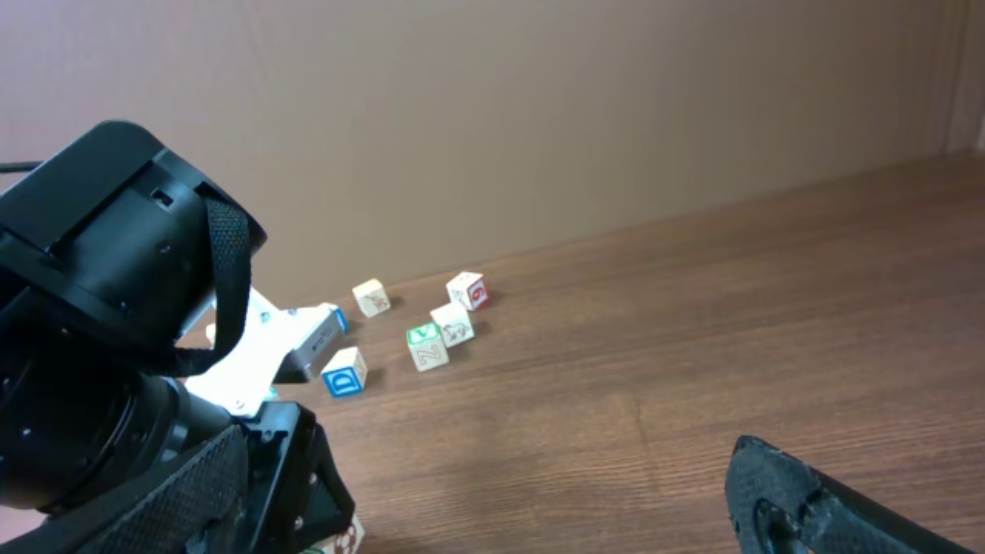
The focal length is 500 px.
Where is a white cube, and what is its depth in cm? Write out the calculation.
Position in the image: (453, 320)
Edges: (445, 304), (461, 341)
Apparent span = sqrt((461 - 445)^2 + (341 - 304)^2) = 40 px
Actual span: about 3.9 cm
Distance from the camera = focal length * actual span / apparent span = 500 * 3.9 / 40 = 48.8 cm
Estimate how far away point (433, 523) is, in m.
0.306
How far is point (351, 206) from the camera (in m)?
0.610
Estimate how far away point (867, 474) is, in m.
0.263
